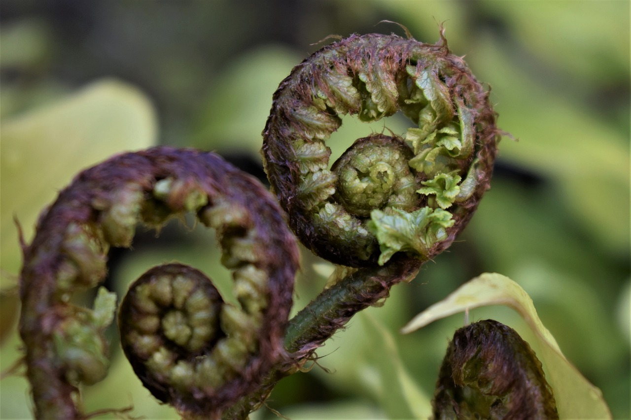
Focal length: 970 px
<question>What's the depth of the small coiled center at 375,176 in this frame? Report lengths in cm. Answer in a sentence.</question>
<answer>The distance between the camera and the small coiled center at 375,176 comes out to 12.5 centimeters.</answer>
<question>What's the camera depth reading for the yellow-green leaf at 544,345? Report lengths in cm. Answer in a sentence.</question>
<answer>In this image, the depth of the yellow-green leaf at 544,345 is roughly 13.7 centimeters.</answer>
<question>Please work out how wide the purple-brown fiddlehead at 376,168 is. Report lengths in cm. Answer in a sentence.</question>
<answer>The width across the purple-brown fiddlehead at 376,168 works out to 2.9 centimeters.</answer>
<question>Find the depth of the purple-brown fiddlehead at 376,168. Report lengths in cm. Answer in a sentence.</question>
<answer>Looking through the camera, the purple-brown fiddlehead at 376,168 is about 12.5 centimeters away.</answer>
